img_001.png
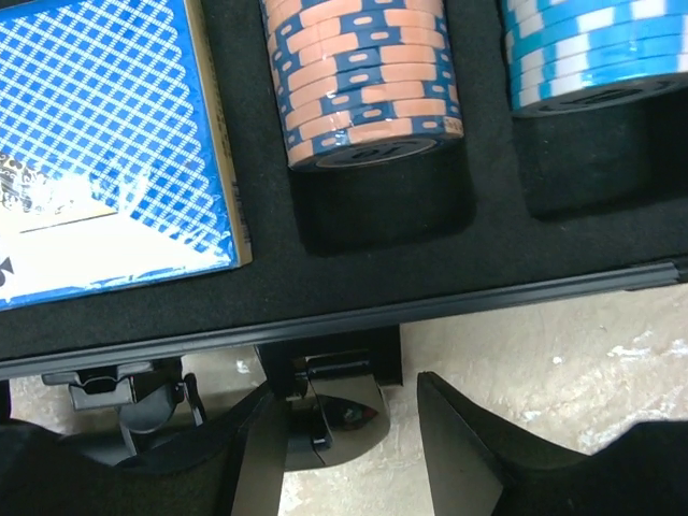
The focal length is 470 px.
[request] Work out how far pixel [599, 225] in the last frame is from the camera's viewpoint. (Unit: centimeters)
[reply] 10.2 cm
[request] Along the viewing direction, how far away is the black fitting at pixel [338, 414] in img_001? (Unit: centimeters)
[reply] 13.4 cm
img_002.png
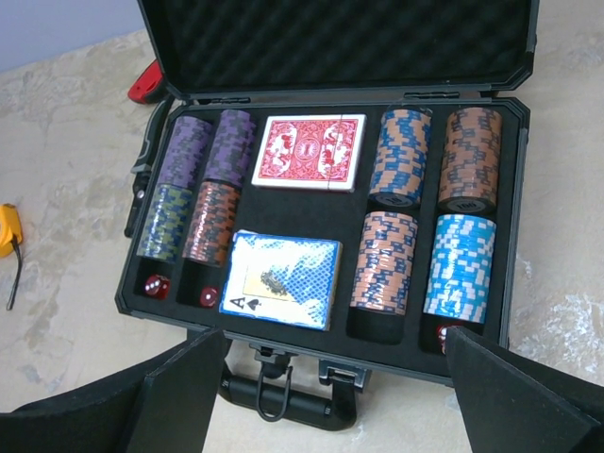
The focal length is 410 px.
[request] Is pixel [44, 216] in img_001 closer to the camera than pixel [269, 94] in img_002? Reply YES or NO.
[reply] YES
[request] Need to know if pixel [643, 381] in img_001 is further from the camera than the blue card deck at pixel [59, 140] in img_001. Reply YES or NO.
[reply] YES
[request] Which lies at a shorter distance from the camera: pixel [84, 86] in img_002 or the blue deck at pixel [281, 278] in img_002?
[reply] The blue deck at pixel [281, 278] in img_002
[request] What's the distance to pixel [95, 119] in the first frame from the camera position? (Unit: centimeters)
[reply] 10.4 cm
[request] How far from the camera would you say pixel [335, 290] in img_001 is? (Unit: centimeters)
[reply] 10.9 cm
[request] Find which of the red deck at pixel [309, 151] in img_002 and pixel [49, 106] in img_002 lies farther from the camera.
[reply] Pixel [49, 106] in img_002
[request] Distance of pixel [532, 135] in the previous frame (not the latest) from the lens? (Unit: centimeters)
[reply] 12.1 cm
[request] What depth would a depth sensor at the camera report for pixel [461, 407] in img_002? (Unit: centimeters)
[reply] 12.1 cm
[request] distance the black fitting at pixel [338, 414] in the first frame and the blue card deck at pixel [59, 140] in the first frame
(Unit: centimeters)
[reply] 9.9 cm
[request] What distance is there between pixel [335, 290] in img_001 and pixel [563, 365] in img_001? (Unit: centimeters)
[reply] 9.6 cm
